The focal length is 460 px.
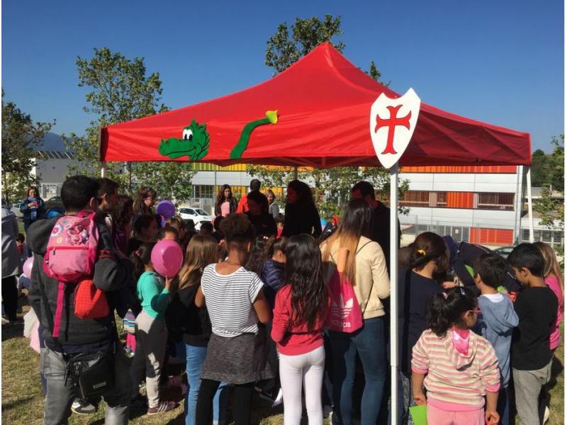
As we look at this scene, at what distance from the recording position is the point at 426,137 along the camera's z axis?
124 inches

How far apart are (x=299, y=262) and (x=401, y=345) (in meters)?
1.10

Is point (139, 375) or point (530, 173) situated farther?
point (530, 173)

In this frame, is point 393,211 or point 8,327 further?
point 8,327

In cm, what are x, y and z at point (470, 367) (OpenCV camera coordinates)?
(110, 92, 271)

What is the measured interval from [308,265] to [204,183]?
121 feet

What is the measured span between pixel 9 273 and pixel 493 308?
5.32m

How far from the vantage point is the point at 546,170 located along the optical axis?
10734 mm

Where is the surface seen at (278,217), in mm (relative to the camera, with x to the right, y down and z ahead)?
(-86, 99, 8547)

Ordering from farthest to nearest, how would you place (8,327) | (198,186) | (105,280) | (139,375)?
(198,186) → (8,327) → (139,375) → (105,280)

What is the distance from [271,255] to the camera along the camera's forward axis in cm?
372

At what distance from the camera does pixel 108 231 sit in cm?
251

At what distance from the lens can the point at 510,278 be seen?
150 inches

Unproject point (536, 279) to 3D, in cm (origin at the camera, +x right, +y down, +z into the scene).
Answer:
(177, 47, 321)

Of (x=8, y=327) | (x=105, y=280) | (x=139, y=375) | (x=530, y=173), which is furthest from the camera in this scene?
(x=8, y=327)

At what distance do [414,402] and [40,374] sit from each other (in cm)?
345

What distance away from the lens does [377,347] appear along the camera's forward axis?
3.02 m

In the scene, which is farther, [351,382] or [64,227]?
[351,382]

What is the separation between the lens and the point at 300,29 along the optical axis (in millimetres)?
12289

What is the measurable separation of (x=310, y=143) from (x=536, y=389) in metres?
2.43

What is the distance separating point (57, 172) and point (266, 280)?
80038 millimetres

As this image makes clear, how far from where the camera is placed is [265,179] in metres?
13.0

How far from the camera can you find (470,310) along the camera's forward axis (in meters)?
2.71
